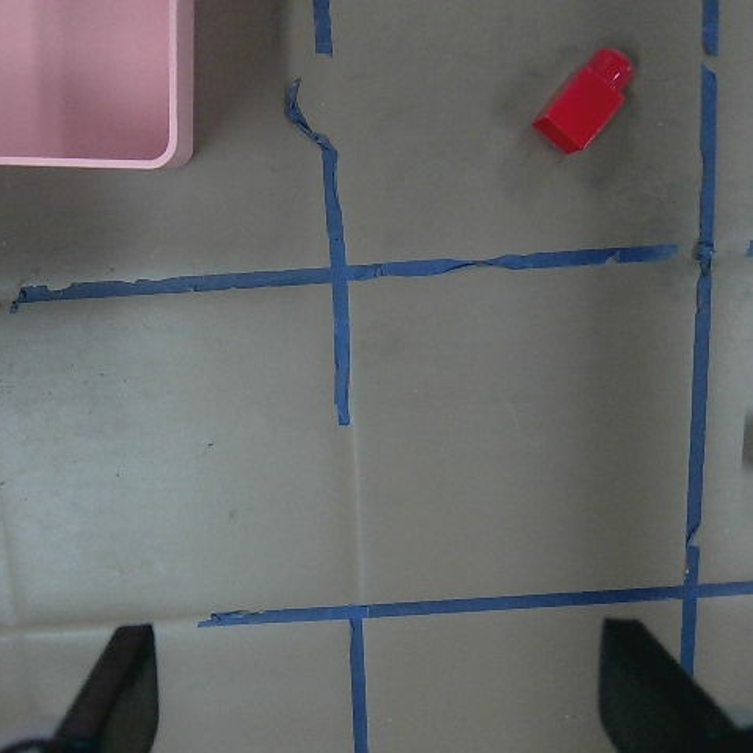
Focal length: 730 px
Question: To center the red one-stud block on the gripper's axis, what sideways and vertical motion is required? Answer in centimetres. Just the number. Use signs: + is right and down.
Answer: +14.6, -19.7

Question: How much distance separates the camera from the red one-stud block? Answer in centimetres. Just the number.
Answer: 42.6

